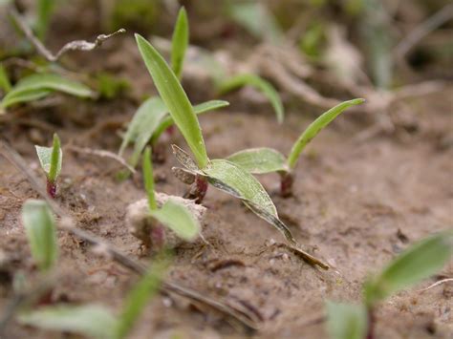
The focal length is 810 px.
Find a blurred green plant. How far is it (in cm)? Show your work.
Pixel: (279, 159)
Edges: (252, 173), (363, 99)
Size in the image = √((363 − 252)² + (173 − 99)²) = 133 px
Physical size ≈ 2.0 cm
Depth = focal length × physical size ÷ size in the image = 810 × 2.0 ÷ 133 = 12.2 cm
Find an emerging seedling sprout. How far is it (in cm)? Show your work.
Pixel: (203, 164)
Edges: (136, 34), (323, 267)
Size in the image = √((323 − 136)² + (267 − 34)²) = 299 px
Physical size ≈ 4.1 cm
Depth = focal length × physical size ÷ size in the image = 810 × 4.1 ÷ 299 = 11.1 cm
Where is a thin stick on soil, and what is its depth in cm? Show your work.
Pixel: (66, 47)
Edges: (14, 21), (124, 31)
Size in the image = √((124 − 14)² + (31 − 21)²) = 110 px
Physical size ≈ 1.8 cm
Depth = focal length × physical size ÷ size in the image = 810 × 1.8 ÷ 110 = 13.3 cm
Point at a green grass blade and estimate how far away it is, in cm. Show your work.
Pixel: (174, 99)
Edges: (138, 34), (206, 164)
Size in the image = √((206 − 138)² + (164 − 34)²) = 147 px
Physical size ≈ 2.0 cm
Depth = focal length × physical size ÷ size in the image = 810 × 2.0 ÷ 147 = 11.0 cm
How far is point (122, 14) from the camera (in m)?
0.152
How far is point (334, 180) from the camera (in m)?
0.135
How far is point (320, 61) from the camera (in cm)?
16.2
